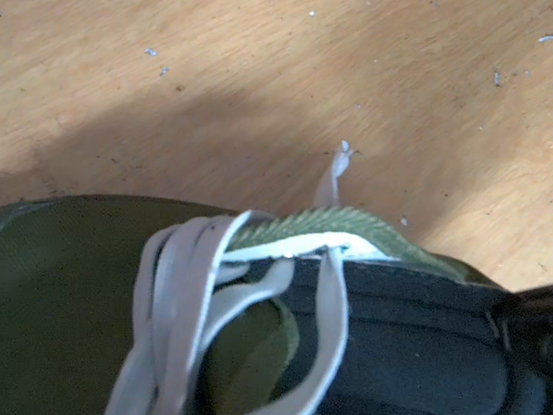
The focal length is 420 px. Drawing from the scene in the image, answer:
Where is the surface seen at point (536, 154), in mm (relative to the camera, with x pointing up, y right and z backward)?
(29, 142, -264)

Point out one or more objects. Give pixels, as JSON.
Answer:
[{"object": "black insole", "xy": [413, 371]}, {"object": "shoe", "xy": [20, 338]}]

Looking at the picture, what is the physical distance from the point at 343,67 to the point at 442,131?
6.3cm

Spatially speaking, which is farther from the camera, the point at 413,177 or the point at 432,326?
the point at 413,177

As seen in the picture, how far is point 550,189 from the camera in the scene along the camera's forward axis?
0.26m

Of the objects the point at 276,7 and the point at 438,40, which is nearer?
the point at 276,7

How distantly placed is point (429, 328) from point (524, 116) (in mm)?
186

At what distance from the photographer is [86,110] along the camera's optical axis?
0.18 metres

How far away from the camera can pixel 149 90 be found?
188mm

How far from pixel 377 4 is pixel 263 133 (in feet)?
0.34

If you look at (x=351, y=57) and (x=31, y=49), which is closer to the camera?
(x=31, y=49)

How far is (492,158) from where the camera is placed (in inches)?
9.90

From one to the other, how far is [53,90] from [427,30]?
0.20m

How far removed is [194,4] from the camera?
206 mm

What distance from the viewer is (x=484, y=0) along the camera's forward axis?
0.28 meters

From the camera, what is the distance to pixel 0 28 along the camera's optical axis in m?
0.17

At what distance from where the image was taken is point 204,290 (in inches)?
3.74

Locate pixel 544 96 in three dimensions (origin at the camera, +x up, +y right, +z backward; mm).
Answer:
(62, 154, -276)
